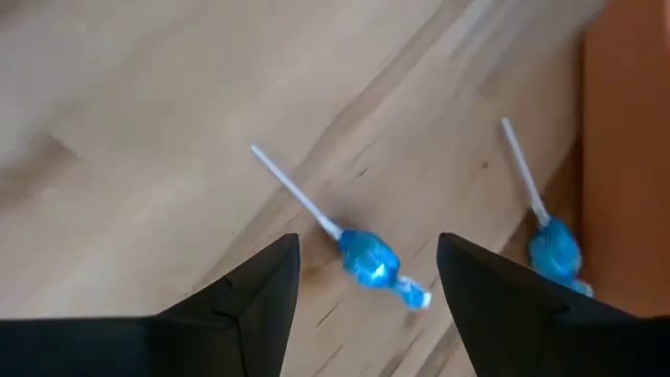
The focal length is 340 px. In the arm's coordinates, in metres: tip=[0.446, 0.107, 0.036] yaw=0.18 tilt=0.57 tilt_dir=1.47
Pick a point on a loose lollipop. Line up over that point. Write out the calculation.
Loose lollipop: at (366, 257)
Going straight down, the gripper lands at: (357, 248)
Gap right in the picture ≈ 0.003 m
Gap up in the picture ≈ -0.004 m
Picture right, in the arm's axes = (cos(yaw), sin(yaw)) = (cos(0.18), sin(0.18)) = (0.984, 0.179)
Picture up, in the arm's axes = (-sin(yaw), cos(yaw)) = (-0.179, 0.984)
Move = gap right × picture right + gap up × picture up = 0.003 × (0.984, 0.179) + (-0.004) × (-0.179, 0.984) = (0.004, -0.003) m
New position = tip + move = (0.446, 0.107) + (0.004, -0.003) = (0.450, 0.104) m
Distance to move = √(0.004² + (-0.003)²) = 0.005 m
Lined up before moving (within 0.02 m)? 0.005 < 0.02, so yes
